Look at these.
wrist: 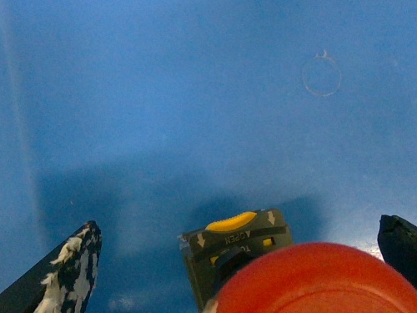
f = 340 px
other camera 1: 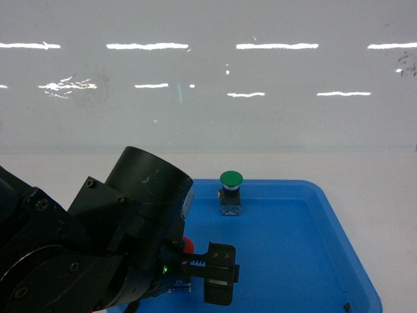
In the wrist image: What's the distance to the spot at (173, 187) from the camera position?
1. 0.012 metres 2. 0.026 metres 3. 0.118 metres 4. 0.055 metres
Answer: 3
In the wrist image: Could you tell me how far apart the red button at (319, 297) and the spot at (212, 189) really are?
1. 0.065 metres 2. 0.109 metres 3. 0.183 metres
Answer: 1
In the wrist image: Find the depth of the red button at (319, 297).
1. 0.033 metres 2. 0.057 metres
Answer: 2
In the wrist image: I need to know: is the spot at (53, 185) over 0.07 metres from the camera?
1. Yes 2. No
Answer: 1
